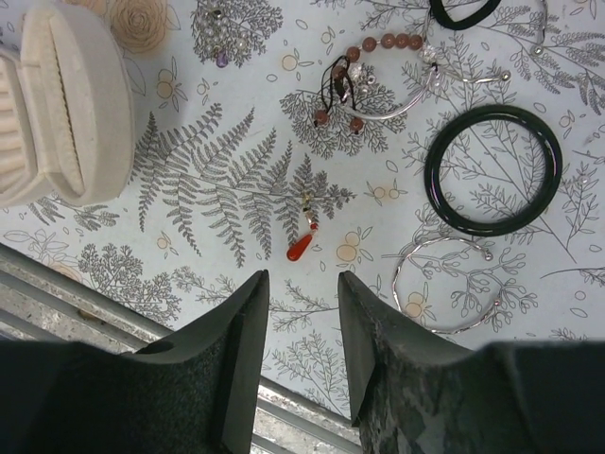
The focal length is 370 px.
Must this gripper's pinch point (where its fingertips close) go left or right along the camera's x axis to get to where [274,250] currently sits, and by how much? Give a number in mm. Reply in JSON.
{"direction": "left", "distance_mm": 20}

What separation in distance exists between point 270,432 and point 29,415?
10.82 inches

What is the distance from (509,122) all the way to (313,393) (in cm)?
21.7

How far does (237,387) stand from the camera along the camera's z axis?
3.19 inches

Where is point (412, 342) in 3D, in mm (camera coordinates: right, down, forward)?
(22, 23, 76)

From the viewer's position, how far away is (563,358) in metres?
0.033

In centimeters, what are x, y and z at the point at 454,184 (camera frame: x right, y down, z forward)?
(9.0, -2.8, 22.4)

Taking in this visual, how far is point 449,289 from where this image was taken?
0.778ft

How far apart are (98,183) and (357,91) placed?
0.152 meters

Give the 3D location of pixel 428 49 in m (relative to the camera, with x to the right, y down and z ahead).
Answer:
(0.068, -0.101, 0.205)

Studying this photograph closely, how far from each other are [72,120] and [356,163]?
0.162 m

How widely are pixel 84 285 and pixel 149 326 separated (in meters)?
0.057

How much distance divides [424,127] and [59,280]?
274mm

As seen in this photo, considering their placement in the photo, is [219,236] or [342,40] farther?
[219,236]

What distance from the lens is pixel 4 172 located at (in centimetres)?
22.4

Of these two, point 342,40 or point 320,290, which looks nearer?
point 342,40

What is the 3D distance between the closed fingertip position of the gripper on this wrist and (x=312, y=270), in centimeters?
9.6

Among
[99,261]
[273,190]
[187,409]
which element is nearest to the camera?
[187,409]

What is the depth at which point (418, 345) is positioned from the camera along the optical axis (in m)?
0.074

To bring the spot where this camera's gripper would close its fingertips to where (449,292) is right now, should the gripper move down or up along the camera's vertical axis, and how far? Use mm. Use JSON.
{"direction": "down", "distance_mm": 21}

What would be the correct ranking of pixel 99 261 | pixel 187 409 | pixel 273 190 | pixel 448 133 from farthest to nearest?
1. pixel 99 261
2. pixel 273 190
3. pixel 448 133
4. pixel 187 409

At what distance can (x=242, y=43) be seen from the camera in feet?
0.728

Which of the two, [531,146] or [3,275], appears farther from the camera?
[3,275]

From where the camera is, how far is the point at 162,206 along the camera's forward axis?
9.76 inches

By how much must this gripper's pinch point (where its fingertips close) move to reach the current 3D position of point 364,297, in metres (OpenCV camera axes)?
(0.018, 0.001, -0.040)

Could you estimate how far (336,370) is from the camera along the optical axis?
0.841 feet

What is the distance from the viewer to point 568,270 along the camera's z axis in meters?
0.227
